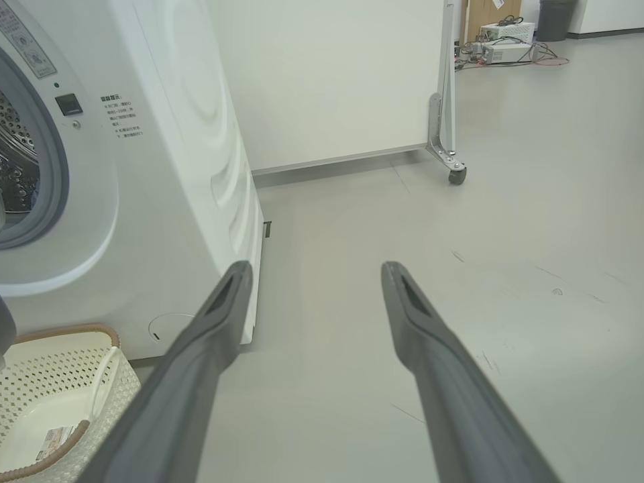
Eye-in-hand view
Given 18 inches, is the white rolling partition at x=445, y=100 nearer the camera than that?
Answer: no
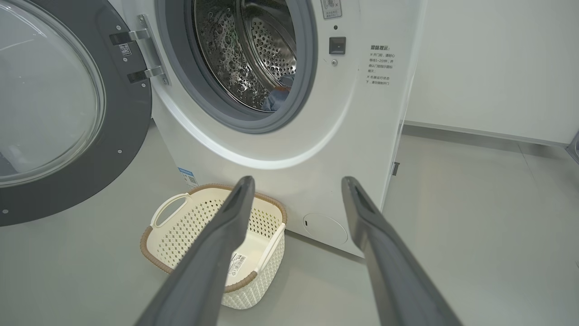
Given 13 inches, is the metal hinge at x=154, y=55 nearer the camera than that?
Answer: no
